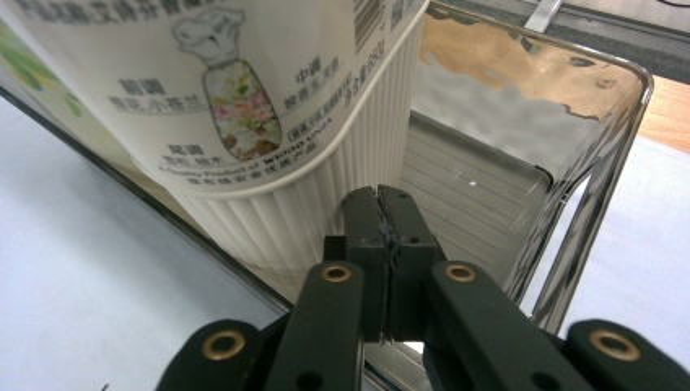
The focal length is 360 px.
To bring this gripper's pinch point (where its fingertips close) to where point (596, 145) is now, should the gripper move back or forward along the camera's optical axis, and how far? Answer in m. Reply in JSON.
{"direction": "forward", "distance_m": 0.039}

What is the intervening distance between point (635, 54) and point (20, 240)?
1.527 meters

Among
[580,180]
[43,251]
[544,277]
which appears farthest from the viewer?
[43,251]

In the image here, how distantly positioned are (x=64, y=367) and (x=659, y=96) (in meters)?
0.400

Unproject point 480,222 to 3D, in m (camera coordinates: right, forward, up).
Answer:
(0.074, 0.190, -0.015)

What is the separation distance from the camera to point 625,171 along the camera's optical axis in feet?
0.661

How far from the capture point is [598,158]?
0.454 ft

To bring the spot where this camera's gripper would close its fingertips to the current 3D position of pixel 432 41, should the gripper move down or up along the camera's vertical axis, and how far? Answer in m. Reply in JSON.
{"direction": "up", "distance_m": 0.087}

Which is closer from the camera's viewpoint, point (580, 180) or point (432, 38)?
point (580, 180)

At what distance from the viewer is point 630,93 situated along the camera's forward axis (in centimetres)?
14.1

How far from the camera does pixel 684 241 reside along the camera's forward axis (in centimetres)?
17.9

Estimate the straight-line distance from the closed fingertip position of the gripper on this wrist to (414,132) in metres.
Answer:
0.124

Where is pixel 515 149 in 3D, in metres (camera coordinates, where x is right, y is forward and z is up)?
(0.099, 0.204, 0.027)

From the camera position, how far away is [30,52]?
0.279 ft

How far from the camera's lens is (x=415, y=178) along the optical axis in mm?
206

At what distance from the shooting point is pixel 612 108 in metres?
0.153

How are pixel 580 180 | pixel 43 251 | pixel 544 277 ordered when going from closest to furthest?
pixel 580 180 < pixel 544 277 < pixel 43 251

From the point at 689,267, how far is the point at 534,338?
18.4 centimetres

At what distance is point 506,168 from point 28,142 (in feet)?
1.025

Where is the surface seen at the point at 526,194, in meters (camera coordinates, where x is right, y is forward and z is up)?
(0.102, 0.197, 0.000)

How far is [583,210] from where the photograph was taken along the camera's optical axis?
118mm

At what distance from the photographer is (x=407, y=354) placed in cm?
15.3

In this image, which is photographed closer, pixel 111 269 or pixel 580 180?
pixel 580 180

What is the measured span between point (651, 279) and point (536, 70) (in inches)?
4.57

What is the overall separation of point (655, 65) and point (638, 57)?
0.169ft

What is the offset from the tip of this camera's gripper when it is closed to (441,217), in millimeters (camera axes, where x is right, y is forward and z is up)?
(44, 81, -6)

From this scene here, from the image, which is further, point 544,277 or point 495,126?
point 495,126
